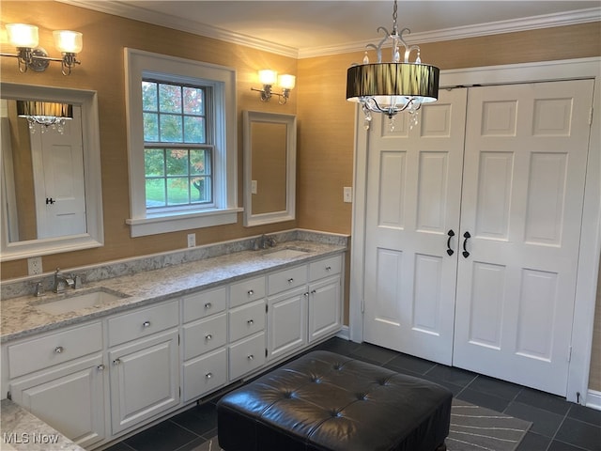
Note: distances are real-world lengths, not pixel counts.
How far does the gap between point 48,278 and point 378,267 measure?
2.49 metres

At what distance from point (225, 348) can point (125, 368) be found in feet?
2.42

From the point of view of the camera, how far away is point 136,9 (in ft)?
10.2

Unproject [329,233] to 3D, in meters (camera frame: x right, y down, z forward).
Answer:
(0.26, 0.07, 4.42)

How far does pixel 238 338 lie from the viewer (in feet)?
11.1

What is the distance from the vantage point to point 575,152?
3.21 meters

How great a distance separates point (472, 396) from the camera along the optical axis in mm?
3439

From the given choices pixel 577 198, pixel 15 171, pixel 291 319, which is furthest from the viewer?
pixel 291 319

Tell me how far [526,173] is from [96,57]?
2.88 meters

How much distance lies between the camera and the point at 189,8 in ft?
10.3

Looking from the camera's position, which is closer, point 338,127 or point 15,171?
point 15,171

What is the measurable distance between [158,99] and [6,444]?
90.4 inches

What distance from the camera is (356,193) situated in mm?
4207

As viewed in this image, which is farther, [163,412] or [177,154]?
[177,154]

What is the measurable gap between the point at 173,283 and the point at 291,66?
2296 mm

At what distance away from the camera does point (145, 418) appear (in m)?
2.85

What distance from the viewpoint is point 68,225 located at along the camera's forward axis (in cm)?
295

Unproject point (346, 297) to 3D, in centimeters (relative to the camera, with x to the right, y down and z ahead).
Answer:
(41, 64, 440)

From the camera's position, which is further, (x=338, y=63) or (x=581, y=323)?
(x=338, y=63)

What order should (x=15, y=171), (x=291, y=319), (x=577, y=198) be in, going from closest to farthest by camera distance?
(x=15, y=171) < (x=577, y=198) < (x=291, y=319)

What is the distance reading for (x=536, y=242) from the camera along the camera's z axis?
11.2 feet

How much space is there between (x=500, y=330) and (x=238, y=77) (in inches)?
108

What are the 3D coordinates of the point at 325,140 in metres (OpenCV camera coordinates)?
(0.22, -0.75, 4.36)
